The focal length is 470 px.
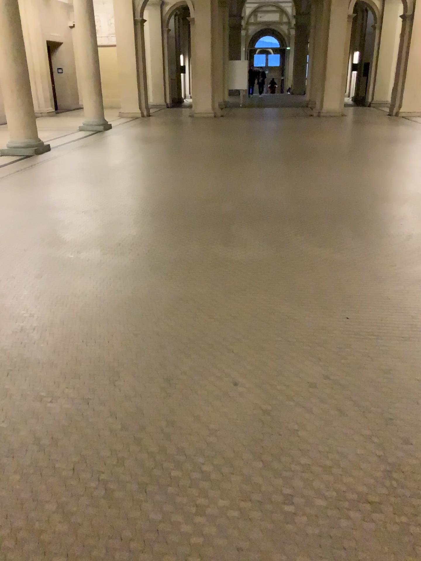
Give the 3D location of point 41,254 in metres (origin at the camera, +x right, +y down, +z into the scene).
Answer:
(-1.48, -0.18, 4.11)

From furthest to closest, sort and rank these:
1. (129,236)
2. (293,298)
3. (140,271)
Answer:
(129,236)
(140,271)
(293,298)

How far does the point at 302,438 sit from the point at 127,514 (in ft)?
2.58

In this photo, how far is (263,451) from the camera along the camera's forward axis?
1.93 meters

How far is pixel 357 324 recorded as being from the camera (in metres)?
2.89

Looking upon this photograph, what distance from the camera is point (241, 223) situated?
15.6ft

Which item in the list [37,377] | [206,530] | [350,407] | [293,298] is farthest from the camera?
[293,298]

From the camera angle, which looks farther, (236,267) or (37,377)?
(236,267)

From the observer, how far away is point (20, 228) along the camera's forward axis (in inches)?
189

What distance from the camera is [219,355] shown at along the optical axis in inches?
103

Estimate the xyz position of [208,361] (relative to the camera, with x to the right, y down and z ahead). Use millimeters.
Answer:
(-7, 478, 2547)

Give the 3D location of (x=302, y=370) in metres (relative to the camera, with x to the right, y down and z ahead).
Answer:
(0.49, 0.51, 2.46)

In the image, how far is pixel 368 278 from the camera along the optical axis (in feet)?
11.6

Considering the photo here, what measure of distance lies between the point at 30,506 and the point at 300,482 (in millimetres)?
1006

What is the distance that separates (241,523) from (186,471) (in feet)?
1.02

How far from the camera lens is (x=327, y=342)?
2713mm

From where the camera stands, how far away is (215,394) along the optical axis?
2.28 metres

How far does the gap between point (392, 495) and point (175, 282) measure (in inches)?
84.4

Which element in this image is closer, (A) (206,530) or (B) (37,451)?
(A) (206,530)

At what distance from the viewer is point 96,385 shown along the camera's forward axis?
2.36 m

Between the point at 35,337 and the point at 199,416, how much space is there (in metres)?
1.24

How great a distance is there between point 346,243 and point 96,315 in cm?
237

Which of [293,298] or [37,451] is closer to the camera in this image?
[37,451]
